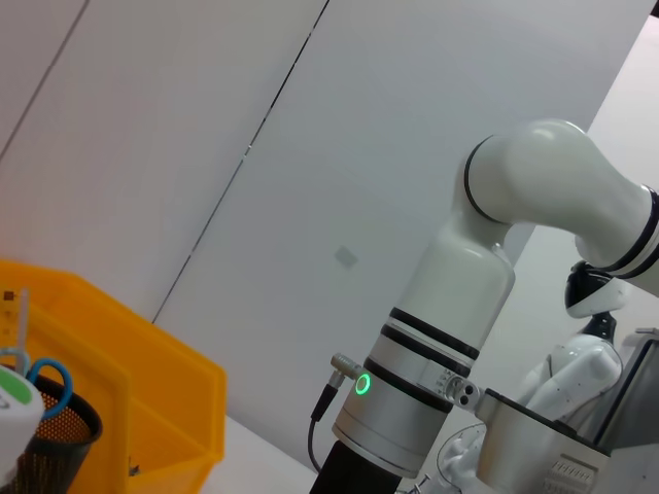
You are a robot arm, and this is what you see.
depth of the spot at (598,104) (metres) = 0.82
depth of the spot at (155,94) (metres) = 0.65
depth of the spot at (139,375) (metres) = 0.54
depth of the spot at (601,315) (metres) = 1.98
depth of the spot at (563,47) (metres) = 0.84
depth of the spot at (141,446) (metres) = 0.52
